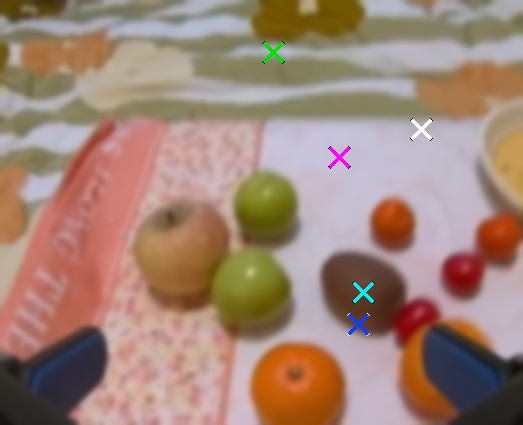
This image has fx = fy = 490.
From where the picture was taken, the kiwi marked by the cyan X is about 33 cm away.
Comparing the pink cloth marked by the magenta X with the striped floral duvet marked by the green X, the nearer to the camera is the pink cloth.
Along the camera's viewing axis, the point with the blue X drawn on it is 34 cm out.
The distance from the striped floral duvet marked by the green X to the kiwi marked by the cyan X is 75 cm.
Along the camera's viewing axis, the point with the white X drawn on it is 49 cm out.
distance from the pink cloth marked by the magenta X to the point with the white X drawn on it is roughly 10 cm
